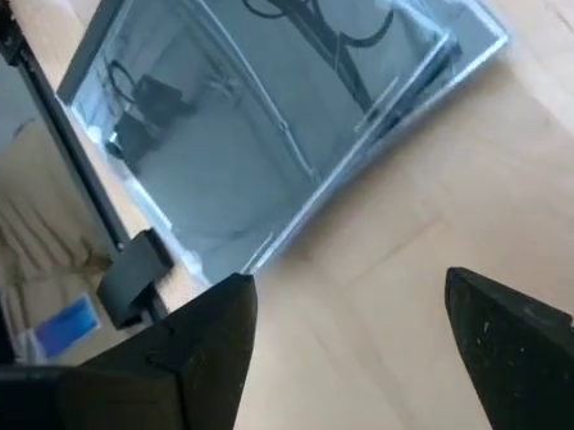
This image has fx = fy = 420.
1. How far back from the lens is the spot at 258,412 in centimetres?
19.2 cm.
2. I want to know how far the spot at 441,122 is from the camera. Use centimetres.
14.8 cm.
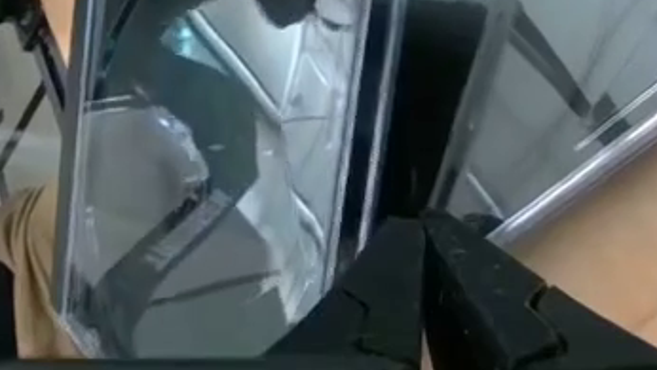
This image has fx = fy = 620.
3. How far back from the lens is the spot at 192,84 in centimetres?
14.8 cm.
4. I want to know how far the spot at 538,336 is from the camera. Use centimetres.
6.3 cm.
